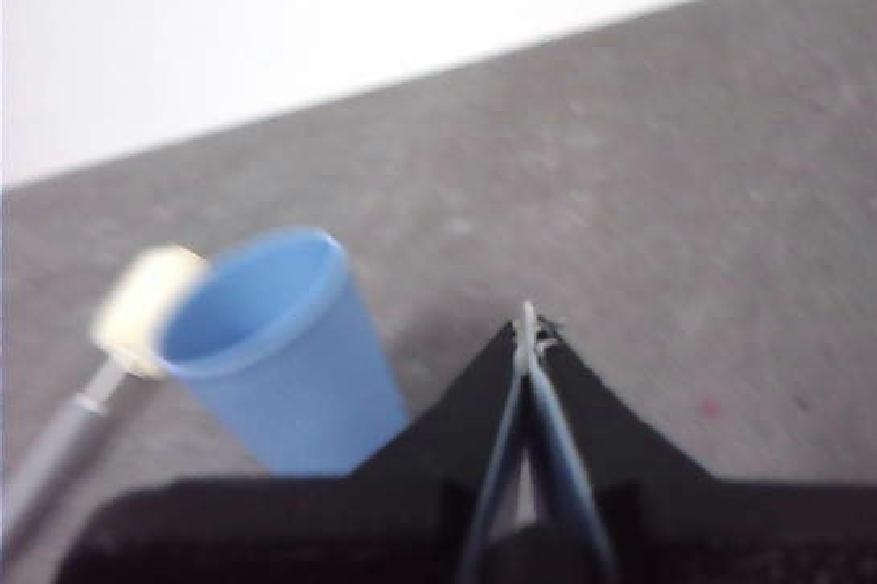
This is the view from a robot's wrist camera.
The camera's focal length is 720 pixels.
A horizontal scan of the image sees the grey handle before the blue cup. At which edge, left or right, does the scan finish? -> right
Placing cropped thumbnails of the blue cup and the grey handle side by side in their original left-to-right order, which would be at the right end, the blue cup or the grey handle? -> the blue cup
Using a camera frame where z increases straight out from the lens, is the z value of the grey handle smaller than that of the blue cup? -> no
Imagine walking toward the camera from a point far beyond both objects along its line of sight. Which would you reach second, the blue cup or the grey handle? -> the blue cup
